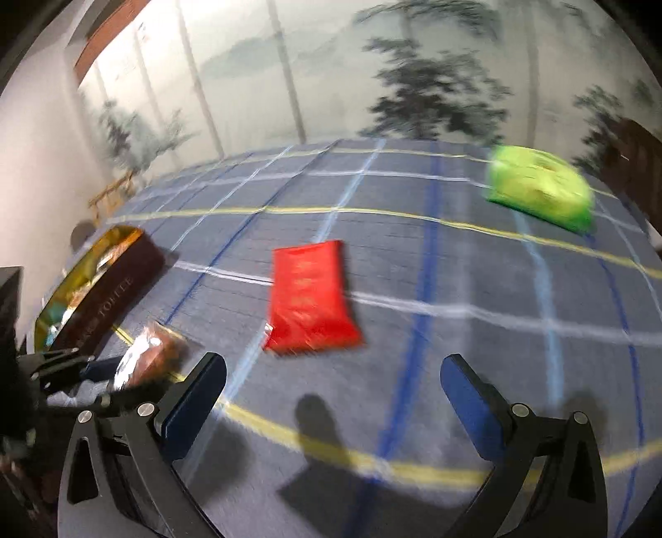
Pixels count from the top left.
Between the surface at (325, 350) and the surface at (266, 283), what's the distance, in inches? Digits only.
3.4

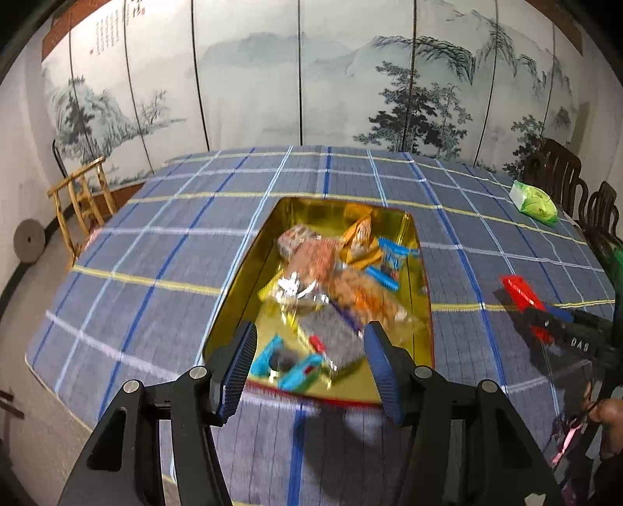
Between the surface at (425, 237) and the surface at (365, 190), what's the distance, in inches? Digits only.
6.0

